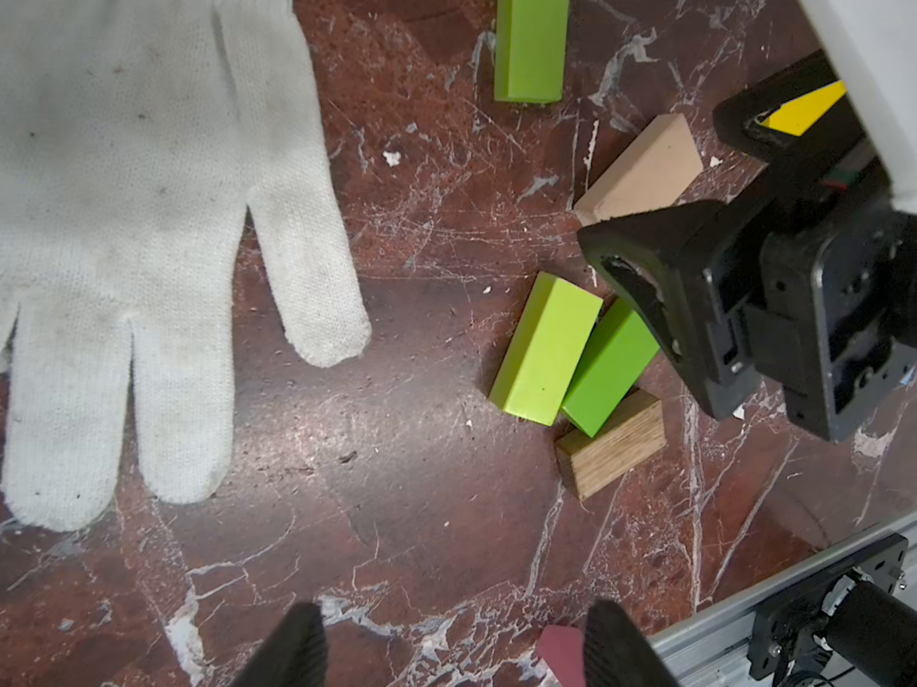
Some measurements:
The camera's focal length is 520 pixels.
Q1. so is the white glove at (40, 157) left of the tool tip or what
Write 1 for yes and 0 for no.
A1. 1

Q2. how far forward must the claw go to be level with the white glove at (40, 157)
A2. 83 millimetres

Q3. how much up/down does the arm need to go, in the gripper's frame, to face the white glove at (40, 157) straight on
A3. 65 millimetres up

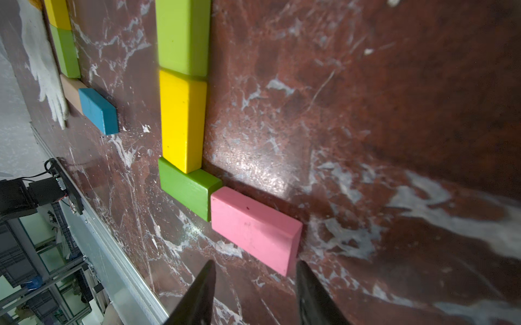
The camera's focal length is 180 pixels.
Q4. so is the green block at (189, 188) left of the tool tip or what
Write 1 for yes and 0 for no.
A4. 1

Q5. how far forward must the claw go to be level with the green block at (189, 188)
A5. 52 millimetres

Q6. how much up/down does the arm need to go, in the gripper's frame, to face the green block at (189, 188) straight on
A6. 11 millimetres up

